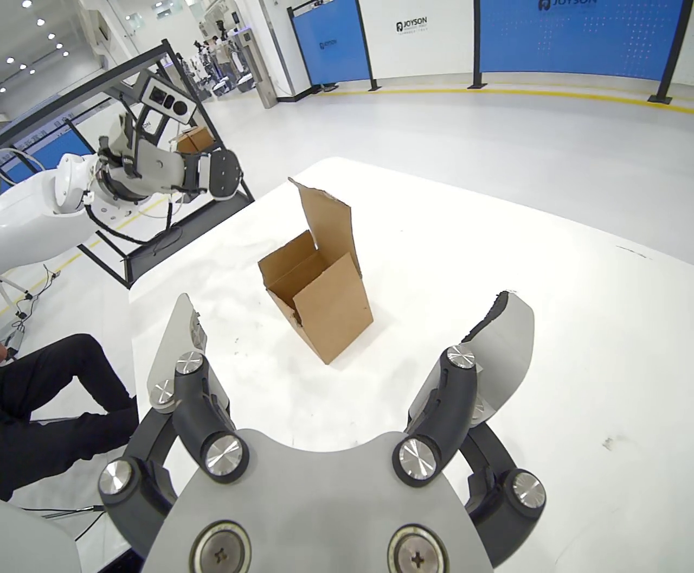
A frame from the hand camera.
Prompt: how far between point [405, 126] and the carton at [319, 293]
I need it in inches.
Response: around 87.7 inches

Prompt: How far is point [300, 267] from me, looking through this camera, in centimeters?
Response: around 32.3 centimeters

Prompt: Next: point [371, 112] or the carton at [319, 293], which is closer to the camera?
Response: the carton at [319, 293]

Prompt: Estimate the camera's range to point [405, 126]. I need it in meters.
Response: around 2.058 meters

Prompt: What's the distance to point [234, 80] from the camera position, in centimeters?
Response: around 354.5 centimeters

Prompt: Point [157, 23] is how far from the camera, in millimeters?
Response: around 3280 millimeters

